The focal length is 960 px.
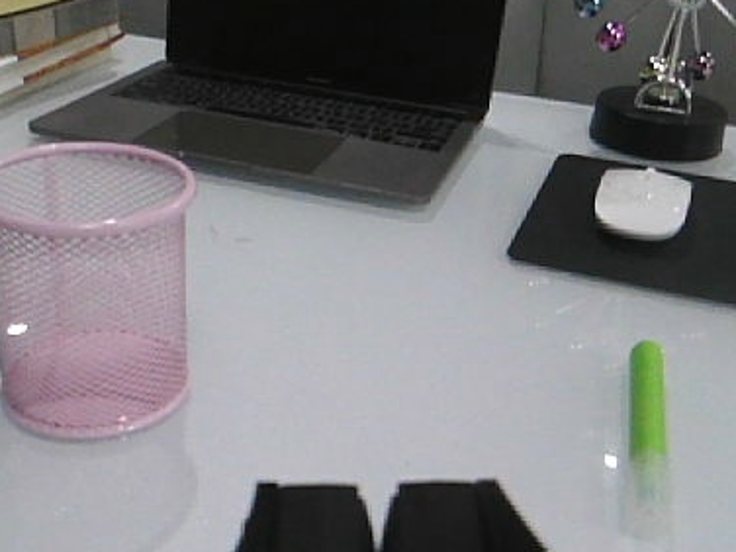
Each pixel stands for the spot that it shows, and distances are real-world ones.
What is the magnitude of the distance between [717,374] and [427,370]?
0.479ft

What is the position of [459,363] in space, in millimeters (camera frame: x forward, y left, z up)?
(475, -45, -43)

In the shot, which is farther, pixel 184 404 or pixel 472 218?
pixel 472 218

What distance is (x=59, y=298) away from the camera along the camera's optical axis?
36.9 centimetres

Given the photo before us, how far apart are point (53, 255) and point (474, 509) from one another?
284mm

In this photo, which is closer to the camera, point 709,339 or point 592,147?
point 709,339

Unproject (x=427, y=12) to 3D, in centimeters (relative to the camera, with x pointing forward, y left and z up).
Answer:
(79.8, -4.9, 21.6)

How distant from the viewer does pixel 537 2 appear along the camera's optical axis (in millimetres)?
1010

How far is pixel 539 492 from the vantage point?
0.391 metres

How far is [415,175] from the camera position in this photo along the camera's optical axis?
2.195 feet

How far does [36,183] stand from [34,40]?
413mm

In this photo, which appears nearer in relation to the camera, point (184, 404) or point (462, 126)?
point (184, 404)

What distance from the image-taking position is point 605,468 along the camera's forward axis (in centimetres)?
40.8

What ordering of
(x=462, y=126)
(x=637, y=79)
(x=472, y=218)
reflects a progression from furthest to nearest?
(x=637, y=79) → (x=462, y=126) → (x=472, y=218)

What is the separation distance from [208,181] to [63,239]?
306 mm

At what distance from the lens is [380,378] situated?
0.458 m

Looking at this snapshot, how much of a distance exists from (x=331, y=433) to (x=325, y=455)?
0.57 inches

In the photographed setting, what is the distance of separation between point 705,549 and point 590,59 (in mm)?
746

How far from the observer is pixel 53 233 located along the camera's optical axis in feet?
1.159

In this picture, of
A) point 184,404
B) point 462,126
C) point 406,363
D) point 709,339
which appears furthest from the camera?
point 462,126

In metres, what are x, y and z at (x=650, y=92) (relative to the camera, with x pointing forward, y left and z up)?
(0.767, -0.223, 0.144)

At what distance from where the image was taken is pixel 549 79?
1036mm

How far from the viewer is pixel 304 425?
1.381ft
